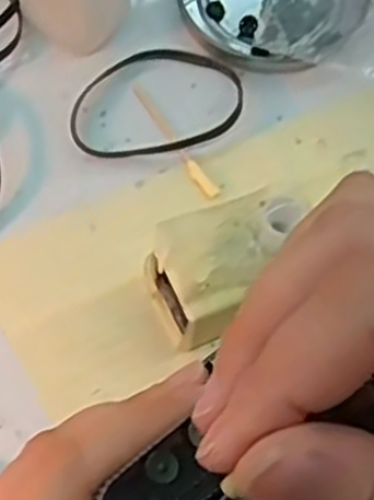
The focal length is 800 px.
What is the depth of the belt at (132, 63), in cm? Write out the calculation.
Edges: (70, 112), (243, 91)
Real size ≈ 7.0 cm
Size in pixels = √((243 − 70)² + (112 − 91)²) = 174 px
Distance = focal length × real size / size in pixels = 800 × 7.0 / 174 = 32.2 cm
